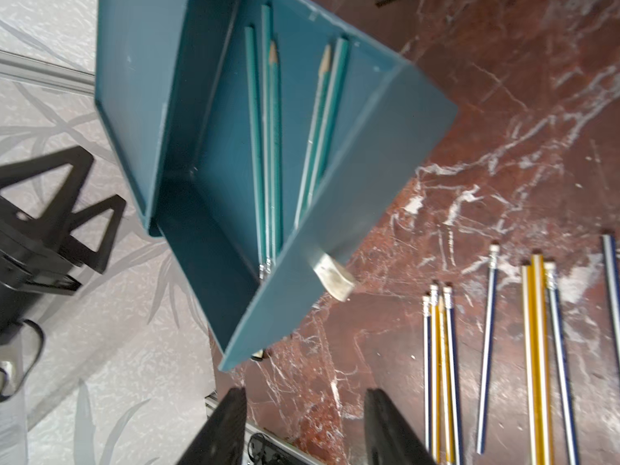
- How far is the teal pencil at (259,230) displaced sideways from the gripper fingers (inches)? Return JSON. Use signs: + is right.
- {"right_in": -1.5}
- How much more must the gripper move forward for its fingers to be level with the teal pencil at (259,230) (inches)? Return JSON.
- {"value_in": 5.7}
